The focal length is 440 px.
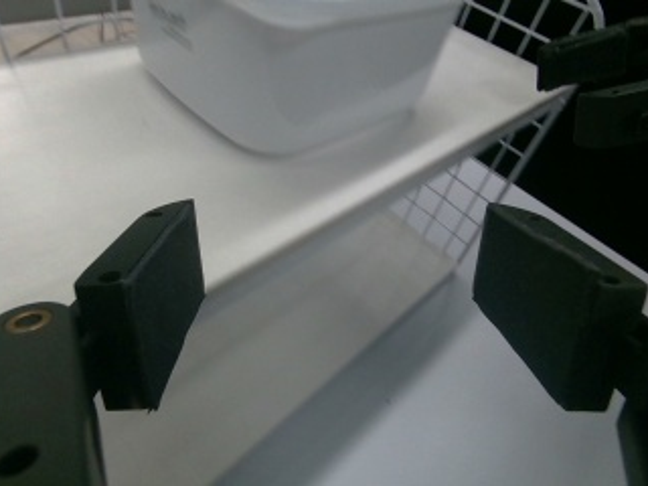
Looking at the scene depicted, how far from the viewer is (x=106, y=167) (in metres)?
0.15

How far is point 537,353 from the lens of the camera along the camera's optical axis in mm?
89

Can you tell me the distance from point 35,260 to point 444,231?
0.40 m

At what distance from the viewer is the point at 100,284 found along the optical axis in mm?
68

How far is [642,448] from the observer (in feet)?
0.22

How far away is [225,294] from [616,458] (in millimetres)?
362

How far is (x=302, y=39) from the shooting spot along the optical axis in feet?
0.46

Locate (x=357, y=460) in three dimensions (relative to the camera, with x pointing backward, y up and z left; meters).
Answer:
(-0.297, -0.147, -0.022)

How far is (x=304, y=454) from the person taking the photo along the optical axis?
29.2 cm

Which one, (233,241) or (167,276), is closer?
(167,276)

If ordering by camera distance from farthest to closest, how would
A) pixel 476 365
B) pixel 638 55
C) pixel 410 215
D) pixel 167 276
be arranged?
1. pixel 410 215
2. pixel 476 365
3. pixel 638 55
4. pixel 167 276

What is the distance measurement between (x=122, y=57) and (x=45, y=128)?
0.07m

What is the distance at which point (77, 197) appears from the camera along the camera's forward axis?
140 millimetres

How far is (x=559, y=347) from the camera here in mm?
82

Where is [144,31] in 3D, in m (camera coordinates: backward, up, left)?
(-0.190, 0.094, 0.079)

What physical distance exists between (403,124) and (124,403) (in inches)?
7.03

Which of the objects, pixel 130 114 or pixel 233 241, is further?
pixel 130 114
